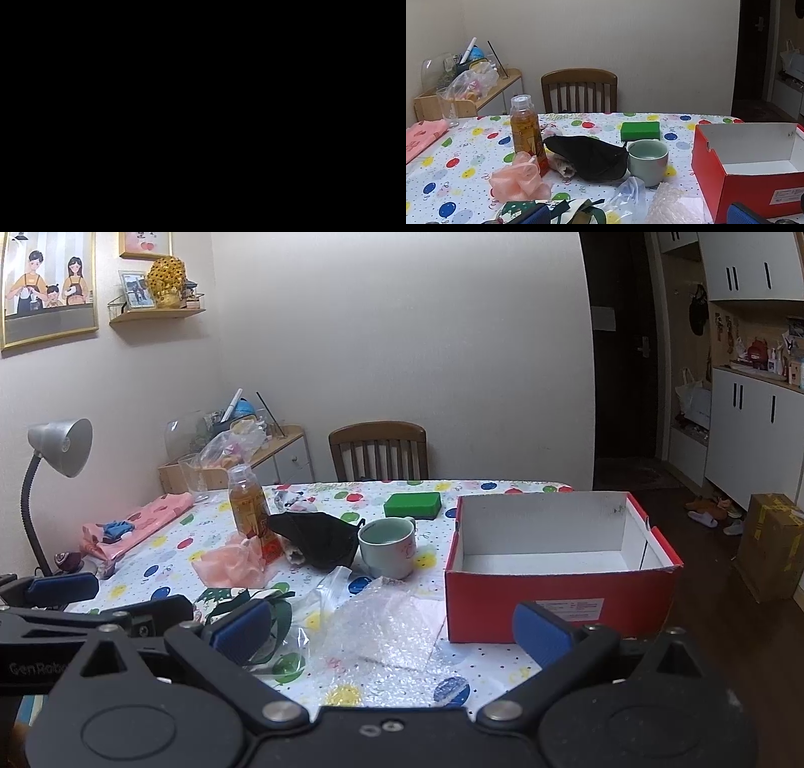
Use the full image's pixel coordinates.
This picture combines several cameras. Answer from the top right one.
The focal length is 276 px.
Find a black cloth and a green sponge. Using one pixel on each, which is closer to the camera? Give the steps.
Black cloth: pixel (589, 156), depth ≈ 57.9 cm
Green sponge: pixel (640, 131), depth ≈ 72.2 cm
Compare the depths: 57.9 < 72.2
Closer to the camera: black cloth
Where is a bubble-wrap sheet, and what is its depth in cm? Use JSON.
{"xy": [675, 222], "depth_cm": 45.2}
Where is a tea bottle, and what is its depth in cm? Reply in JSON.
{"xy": [526, 130], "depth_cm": 51.8}
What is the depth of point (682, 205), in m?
0.49
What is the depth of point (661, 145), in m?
0.57
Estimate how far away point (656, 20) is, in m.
1.37
